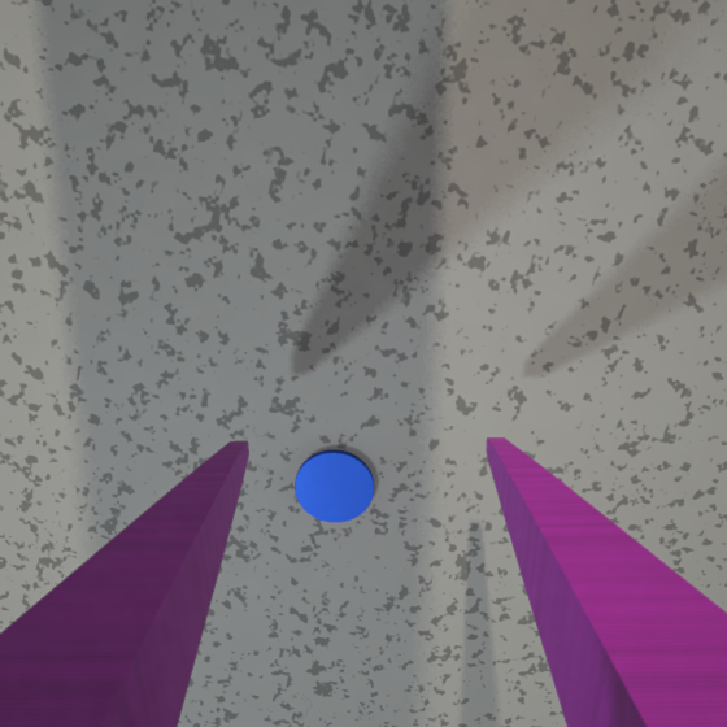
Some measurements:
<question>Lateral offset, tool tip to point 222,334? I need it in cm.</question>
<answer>3.7 cm left</answer>
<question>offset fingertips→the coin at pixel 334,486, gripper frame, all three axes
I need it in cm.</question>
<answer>0.9 cm left, 2.1 cm down, 1.5 cm forward</answer>
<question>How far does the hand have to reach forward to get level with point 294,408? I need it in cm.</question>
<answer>1.8 cm</answer>
